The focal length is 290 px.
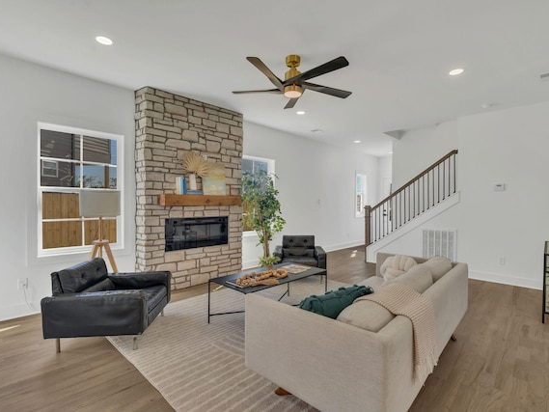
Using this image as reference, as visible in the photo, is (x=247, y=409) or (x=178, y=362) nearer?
(x=247, y=409)

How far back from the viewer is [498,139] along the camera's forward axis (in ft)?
16.3

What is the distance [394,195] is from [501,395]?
477cm

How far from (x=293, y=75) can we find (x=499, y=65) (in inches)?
94.1

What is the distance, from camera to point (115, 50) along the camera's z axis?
3.09 meters

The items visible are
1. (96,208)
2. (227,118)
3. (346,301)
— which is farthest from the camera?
(227,118)

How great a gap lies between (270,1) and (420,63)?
196 cm

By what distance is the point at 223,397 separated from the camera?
2.02 meters

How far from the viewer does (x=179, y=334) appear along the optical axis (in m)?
2.95

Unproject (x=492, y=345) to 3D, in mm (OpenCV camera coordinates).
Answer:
(2044, 1311, 2754)

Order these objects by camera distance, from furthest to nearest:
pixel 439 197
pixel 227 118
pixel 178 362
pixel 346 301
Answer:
pixel 439 197
pixel 227 118
pixel 178 362
pixel 346 301

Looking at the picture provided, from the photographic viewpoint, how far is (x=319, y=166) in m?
7.73

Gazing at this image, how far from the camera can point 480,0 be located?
2281mm

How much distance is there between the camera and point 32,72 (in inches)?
135

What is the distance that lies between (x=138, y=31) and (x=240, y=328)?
3102mm

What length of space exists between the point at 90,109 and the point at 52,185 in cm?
111

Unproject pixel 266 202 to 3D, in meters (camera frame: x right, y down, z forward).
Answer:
(-0.12, -0.06, 4.32)

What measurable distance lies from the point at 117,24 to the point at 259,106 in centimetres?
256

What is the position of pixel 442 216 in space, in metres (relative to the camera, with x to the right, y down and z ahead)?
(3.18, 0.20, 5.57)

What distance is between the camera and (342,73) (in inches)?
140

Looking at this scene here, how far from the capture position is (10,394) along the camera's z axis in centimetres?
206

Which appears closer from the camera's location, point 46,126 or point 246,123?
point 46,126
